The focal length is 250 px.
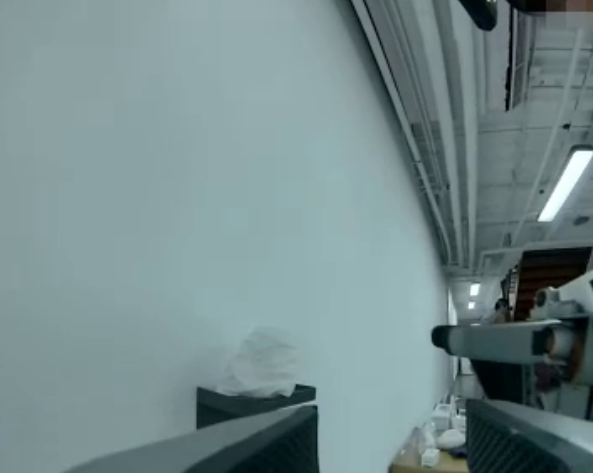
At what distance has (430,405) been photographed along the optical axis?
1918 mm

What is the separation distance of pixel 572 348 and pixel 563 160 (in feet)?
9.87

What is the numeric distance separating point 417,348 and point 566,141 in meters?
2.45

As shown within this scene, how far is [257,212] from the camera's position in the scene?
0.57 m

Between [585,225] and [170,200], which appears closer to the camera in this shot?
[170,200]

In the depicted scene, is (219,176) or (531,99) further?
(531,99)

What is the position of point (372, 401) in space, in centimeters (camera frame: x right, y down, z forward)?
(27.7, 68.9, 88.2)

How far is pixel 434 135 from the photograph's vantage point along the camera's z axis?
1.75m

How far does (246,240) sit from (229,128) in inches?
8.84

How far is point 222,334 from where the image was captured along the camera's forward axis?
437 millimetres

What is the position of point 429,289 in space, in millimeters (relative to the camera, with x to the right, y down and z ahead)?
(1366, 534, 2355)

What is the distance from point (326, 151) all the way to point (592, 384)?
34.64 inches

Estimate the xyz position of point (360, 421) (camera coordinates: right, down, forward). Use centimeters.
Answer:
(19.5, 68.9, 77.0)

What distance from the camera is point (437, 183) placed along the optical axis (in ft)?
7.41

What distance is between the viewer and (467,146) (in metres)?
1.61

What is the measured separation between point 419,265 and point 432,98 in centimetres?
134.3

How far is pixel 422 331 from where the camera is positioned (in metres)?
1.88

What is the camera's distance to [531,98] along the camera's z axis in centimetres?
136.7

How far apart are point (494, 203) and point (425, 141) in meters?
1.73

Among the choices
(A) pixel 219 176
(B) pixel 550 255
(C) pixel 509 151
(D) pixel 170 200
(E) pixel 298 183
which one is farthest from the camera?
(B) pixel 550 255

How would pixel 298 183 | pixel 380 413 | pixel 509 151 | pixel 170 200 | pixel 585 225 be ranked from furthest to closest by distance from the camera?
1. pixel 585 225
2. pixel 509 151
3. pixel 380 413
4. pixel 298 183
5. pixel 170 200

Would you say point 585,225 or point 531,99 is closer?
point 531,99

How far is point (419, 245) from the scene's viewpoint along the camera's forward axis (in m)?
2.09
